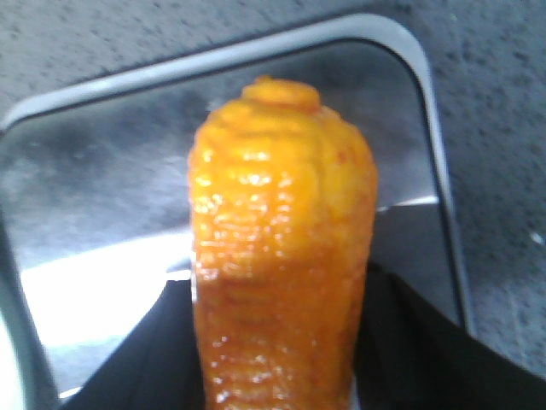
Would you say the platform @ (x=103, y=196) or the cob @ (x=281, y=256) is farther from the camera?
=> The platform, by depth.
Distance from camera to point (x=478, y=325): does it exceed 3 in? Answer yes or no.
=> yes
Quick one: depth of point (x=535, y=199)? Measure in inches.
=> About 5.8 in.
